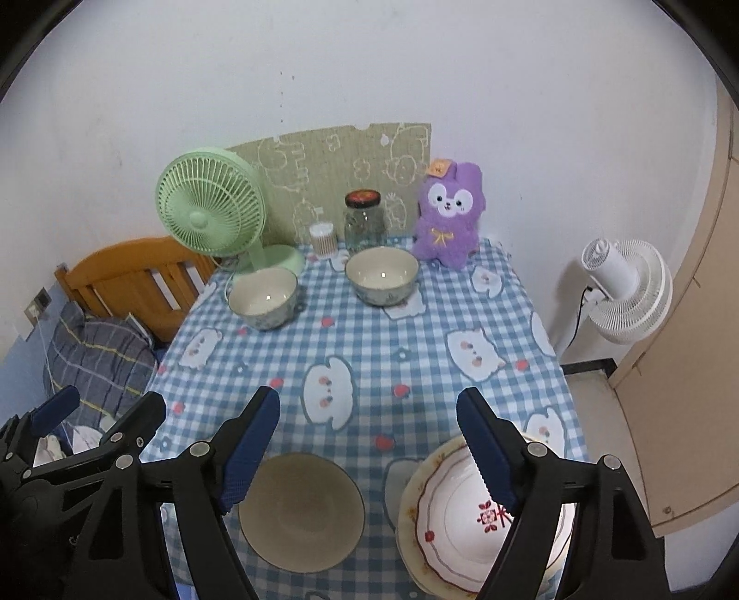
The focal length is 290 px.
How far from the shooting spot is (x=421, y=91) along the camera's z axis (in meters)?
0.419

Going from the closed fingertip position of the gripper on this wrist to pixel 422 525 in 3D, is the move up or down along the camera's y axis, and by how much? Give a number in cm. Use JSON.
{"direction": "down", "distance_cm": 16.4}

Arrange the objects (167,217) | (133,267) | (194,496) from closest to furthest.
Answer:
(194,496), (167,217), (133,267)

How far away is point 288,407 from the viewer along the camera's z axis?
37.6 centimetres

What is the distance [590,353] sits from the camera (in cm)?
101.2

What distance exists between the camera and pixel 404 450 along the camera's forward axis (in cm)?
32.1

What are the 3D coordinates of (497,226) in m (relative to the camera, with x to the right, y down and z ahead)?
(0.319, -0.223, 0.625)

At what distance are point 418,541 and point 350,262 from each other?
0.428 m

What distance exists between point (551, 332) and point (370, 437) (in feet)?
2.875

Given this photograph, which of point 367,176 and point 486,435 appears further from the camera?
point 367,176

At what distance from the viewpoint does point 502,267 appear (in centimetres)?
55.4

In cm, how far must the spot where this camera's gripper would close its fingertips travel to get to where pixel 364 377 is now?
28.0

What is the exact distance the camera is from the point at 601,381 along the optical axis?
3.452ft

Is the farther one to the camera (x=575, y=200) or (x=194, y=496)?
(x=575, y=200)

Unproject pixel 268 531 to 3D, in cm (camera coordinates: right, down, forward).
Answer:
(-9.9, 21.5, 21.2)

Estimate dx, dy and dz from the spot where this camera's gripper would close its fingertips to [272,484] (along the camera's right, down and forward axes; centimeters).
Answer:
(-9.8, 13.5, 11.3)

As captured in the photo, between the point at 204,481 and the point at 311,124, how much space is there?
1.984 ft

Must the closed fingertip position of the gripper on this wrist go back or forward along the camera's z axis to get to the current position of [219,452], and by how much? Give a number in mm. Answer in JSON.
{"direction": "back", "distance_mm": 57}

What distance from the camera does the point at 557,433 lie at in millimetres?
301

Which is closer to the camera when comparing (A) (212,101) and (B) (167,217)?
(B) (167,217)

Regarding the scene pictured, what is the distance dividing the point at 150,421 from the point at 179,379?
0.384m

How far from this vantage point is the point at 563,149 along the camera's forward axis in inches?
17.99

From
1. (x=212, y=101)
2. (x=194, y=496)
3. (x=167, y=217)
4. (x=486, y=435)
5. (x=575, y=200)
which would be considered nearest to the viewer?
(x=194, y=496)

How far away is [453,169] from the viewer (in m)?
0.501

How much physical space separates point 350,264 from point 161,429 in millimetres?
434

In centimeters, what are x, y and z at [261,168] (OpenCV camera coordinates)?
(-23.5, -33.0, 53.8)

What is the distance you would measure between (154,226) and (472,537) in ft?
3.109
